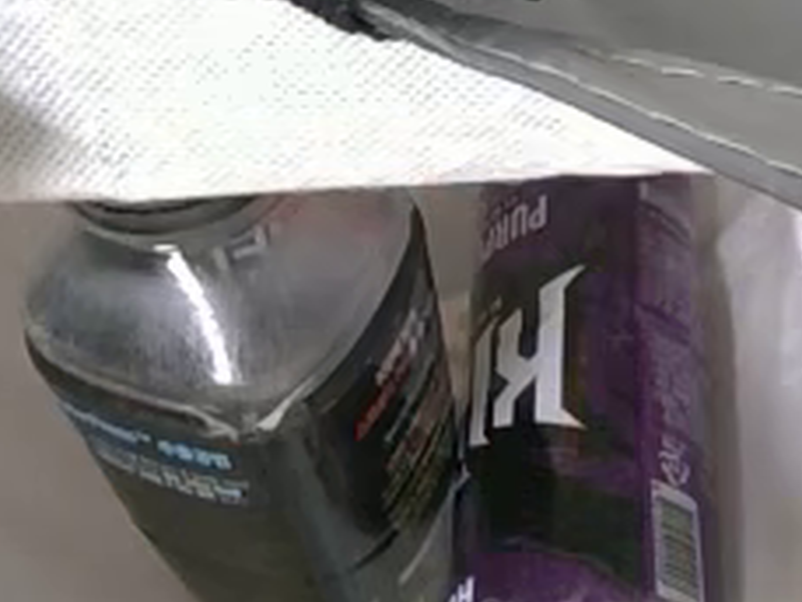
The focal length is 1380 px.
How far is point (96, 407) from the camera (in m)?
0.252
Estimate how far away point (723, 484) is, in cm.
29.4
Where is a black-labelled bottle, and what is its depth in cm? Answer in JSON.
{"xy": [260, 425], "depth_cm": 24.1}
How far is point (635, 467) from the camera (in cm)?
28.3
